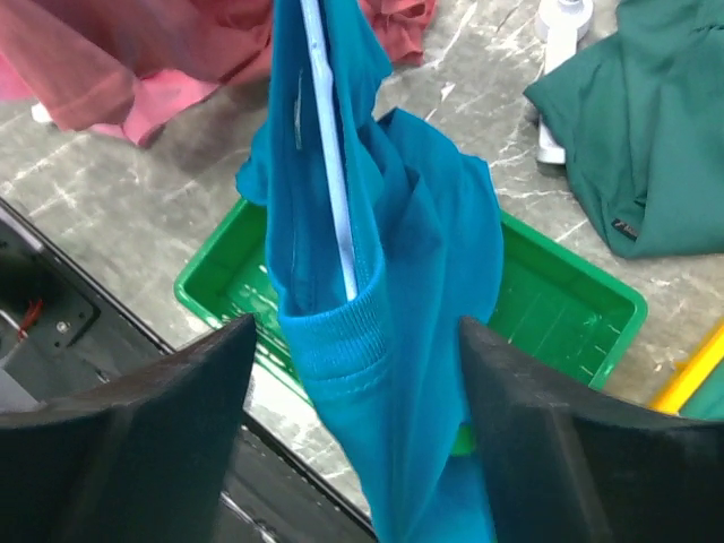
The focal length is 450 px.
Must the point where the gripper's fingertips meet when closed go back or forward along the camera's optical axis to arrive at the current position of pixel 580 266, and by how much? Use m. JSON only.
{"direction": "forward", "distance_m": 0.244}

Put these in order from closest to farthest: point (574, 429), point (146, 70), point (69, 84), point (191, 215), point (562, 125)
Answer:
point (574, 429) < point (69, 84) < point (146, 70) < point (562, 125) < point (191, 215)

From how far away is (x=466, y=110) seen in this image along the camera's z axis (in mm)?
506

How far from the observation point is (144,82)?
540mm

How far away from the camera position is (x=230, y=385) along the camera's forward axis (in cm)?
11.6

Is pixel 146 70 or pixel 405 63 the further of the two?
pixel 405 63

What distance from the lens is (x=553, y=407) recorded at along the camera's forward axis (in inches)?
2.83

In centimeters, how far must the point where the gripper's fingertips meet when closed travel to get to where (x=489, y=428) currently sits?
6.0

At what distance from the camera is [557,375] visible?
3.68 inches

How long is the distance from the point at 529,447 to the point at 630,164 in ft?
1.568

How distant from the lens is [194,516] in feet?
0.310

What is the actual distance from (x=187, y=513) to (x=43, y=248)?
562mm

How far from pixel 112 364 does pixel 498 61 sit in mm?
553

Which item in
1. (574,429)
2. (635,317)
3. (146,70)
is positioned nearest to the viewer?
(574,429)

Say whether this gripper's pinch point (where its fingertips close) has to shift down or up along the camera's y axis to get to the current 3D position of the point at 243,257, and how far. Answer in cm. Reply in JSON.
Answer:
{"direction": "up", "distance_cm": 3.1}

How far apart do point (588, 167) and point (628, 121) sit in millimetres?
68

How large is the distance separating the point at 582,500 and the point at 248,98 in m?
0.563

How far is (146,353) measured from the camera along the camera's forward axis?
479 mm

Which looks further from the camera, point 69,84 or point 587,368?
point 587,368

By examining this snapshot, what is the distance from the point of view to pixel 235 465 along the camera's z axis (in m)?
0.444

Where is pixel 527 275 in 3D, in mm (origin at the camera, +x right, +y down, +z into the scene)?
(160, 7, 453)

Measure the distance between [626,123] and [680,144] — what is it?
0.056m

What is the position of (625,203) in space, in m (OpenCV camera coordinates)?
(0.265, -0.069, 0.459)

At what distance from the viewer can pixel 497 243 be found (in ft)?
1.277

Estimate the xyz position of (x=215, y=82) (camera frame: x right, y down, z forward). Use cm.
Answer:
(-16.9, -20.4, 48.2)

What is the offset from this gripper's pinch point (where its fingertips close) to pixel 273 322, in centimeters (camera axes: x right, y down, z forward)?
(-9.8, 3.9, 32.3)
